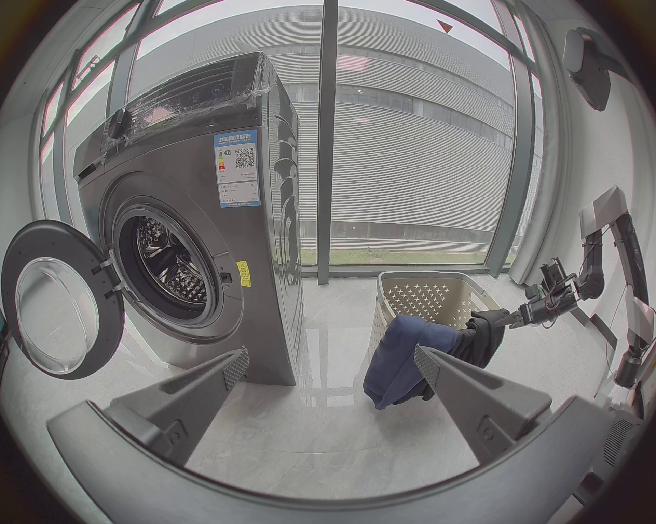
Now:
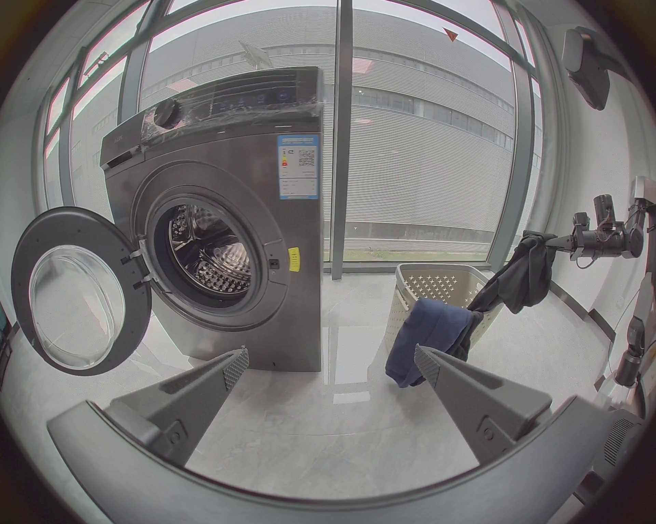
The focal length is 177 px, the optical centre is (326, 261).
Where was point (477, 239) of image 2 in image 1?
[476, 239]
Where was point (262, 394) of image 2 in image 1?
[235, 406]
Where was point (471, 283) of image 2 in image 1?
[464, 292]
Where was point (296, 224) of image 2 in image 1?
[241, 235]
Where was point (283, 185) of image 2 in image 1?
[222, 191]
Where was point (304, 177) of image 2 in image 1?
[244, 181]
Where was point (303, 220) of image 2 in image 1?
[247, 230]
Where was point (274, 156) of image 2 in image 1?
[211, 159]
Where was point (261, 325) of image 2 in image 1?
[225, 339]
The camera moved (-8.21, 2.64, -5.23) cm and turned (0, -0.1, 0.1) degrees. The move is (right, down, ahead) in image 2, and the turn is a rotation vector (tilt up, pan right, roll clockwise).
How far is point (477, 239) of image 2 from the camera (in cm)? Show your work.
In image 1: (476, 239)
Lens distortion: too large to triangulate
Depth ≈ 123.4 cm
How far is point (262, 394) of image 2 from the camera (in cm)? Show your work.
In image 1: (235, 406)
Lens distortion: too large to triangulate
Depth ≈ 50.3 cm
